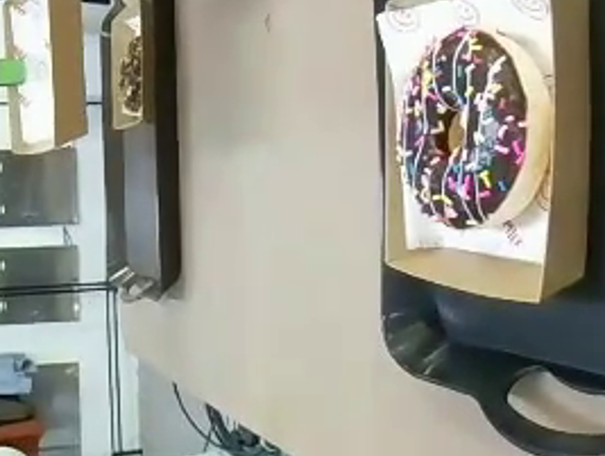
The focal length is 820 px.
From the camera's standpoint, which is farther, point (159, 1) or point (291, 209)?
point (159, 1)

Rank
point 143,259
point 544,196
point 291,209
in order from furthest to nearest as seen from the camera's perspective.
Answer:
point 143,259
point 291,209
point 544,196

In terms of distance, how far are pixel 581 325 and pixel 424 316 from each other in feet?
0.380

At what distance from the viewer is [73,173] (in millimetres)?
4481

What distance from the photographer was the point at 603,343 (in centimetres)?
33.9

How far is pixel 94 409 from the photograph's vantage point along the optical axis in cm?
440.9

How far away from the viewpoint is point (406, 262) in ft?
1.374

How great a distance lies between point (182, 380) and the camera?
0.912m

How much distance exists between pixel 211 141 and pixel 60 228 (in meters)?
3.831

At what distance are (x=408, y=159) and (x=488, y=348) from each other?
0.103m

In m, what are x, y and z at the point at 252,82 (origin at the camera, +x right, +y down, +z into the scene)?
(-0.041, -0.126, 0.705)

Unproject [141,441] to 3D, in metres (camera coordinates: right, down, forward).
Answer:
(-0.902, 1.204, 4.482)

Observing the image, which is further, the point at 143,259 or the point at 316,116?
the point at 143,259

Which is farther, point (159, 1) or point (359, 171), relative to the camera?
point (159, 1)

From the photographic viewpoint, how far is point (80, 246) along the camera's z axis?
4468 mm

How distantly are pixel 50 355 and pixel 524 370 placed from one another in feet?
14.063

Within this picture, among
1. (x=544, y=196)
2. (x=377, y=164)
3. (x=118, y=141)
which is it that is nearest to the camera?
(x=544, y=196)

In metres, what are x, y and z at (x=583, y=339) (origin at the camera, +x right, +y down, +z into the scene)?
(0.126, 0.046, 0.352)

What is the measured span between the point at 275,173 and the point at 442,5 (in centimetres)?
29.5

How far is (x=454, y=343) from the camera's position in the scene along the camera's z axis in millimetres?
441

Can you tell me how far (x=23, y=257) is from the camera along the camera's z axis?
4334 millimetres

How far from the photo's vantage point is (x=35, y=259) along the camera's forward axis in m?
4.361

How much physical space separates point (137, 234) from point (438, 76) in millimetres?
700
